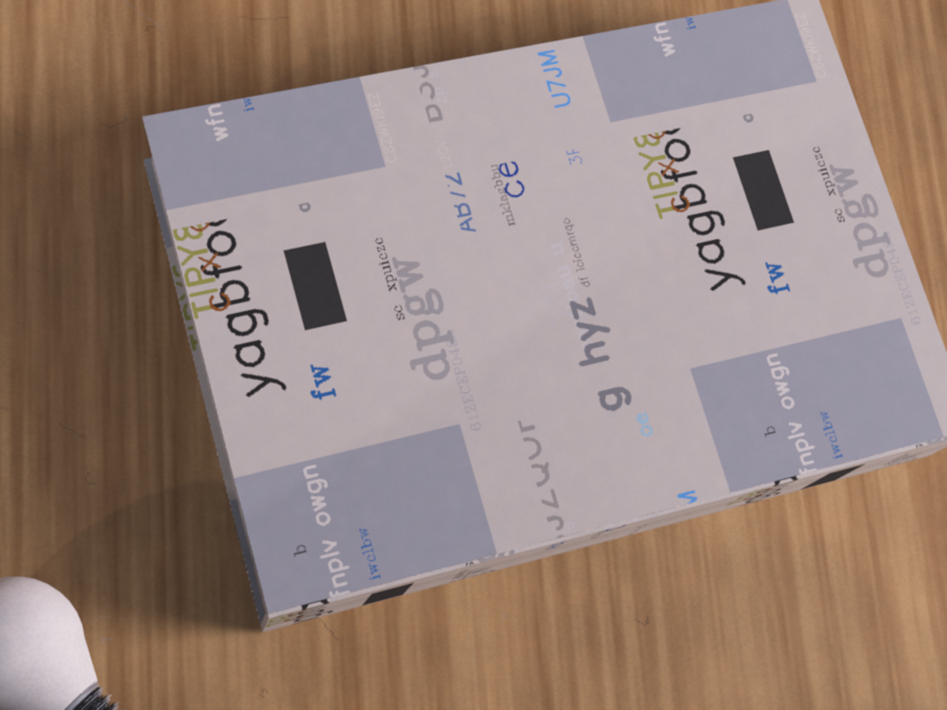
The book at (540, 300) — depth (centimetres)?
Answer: about 44.5 cm
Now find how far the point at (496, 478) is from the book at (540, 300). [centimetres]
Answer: about 5.1 cm
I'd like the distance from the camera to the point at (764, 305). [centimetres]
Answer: about 45.6 cm
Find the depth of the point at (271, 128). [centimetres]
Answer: about 44.5 cm
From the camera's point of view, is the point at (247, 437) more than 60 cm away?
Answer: nope
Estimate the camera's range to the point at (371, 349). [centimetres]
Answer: about 43.2 cm
